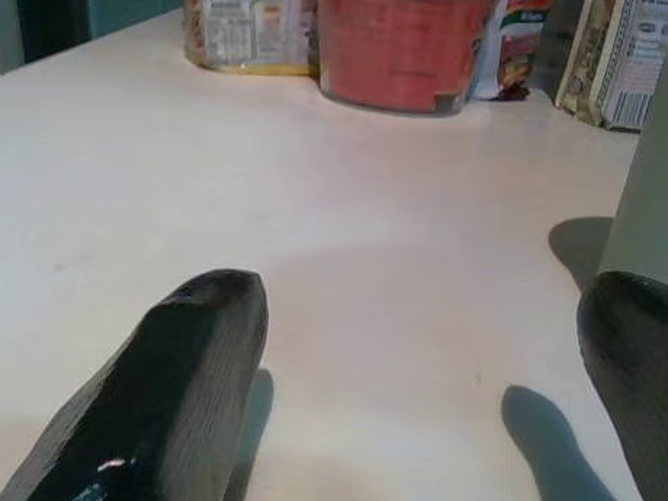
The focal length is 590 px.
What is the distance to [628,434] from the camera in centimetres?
8.4

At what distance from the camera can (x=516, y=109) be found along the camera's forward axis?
1.452 feet

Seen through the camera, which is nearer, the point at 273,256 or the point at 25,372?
the point at 25,372

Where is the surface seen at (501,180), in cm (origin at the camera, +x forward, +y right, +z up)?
(28.6, 8.4, 3.5)

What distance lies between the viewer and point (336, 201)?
0.240 meters

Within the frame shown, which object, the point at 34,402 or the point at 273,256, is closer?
the point at 34,402

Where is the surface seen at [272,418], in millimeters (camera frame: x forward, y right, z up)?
(127, -13, -36)

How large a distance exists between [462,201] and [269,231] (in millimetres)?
93

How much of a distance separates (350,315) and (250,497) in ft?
0.213

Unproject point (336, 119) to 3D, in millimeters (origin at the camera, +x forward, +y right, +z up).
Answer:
(361, 2, 82)

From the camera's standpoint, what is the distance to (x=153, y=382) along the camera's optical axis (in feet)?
0.227

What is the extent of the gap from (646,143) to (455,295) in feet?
0.231

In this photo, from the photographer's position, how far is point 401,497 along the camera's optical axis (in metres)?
0.111

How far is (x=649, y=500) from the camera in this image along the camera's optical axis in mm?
77

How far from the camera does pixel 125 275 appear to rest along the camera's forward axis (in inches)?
6.85

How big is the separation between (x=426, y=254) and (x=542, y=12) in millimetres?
332

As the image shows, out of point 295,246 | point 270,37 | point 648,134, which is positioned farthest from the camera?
point 270,37

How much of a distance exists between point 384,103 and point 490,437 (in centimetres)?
28.9

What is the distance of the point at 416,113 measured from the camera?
1.265 feet

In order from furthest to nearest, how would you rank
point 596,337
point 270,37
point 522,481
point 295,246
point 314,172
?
point 270,37 > point 314,172 > point 295,246 > point 522,481 > point 596,337

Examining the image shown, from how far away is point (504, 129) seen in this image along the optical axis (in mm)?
382

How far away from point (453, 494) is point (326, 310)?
6.7 cm

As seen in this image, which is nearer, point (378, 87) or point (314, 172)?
point (314, 172)
